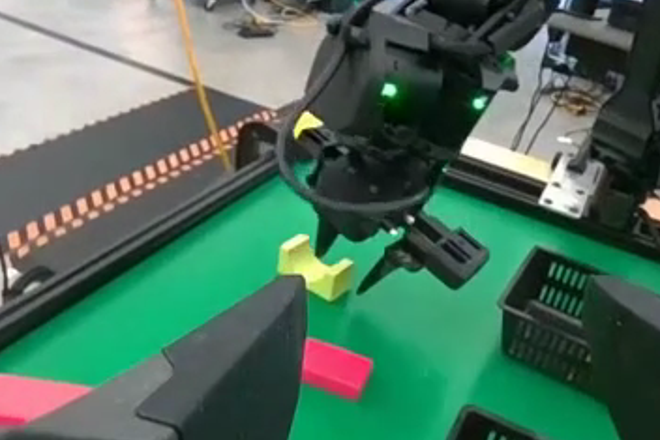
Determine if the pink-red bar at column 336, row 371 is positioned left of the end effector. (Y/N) Y.
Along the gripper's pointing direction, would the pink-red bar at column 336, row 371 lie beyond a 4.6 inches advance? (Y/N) Y.
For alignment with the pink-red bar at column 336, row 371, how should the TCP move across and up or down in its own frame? Left 2.0 inches / down 8.5 inches.
